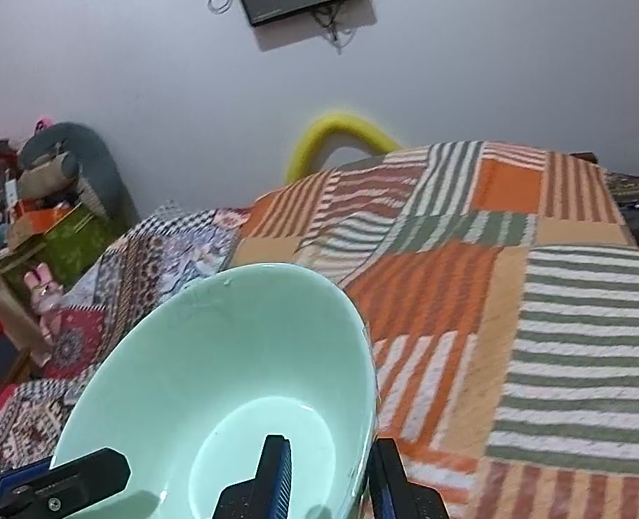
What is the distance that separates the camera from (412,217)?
0.649m

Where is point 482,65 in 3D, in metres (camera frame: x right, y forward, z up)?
(0.546, 1.323, 0.695)

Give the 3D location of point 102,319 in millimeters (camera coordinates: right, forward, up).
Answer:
(-512, 930, -122)

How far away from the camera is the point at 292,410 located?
0.518ft

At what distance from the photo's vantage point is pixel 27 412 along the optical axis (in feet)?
2.265

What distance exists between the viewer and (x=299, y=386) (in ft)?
0.520

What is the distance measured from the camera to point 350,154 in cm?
156.1

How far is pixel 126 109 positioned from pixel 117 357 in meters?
1.663

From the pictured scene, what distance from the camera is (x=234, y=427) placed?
0.546ft

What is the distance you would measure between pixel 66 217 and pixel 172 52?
726 mm

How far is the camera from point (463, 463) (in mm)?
260

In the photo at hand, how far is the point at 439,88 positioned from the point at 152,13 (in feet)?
3.473

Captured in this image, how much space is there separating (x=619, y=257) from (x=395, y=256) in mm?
276

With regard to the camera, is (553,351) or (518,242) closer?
(553,351)

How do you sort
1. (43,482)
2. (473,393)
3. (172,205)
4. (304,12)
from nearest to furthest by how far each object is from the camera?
(43,482) < (473,393) < (172,205) < (304,12)

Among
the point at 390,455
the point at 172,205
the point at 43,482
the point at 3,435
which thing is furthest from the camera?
the point at 172,205

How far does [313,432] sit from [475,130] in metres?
1.524

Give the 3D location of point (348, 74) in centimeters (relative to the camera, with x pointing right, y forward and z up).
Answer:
(9.6, 141.8, 65.1)

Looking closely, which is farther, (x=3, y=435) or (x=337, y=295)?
(x=3, y=435)

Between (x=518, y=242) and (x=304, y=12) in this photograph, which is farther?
(x=304, y=12)

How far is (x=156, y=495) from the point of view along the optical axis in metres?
0.155

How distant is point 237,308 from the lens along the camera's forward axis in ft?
0.559

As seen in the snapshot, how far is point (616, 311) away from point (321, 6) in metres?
1.336
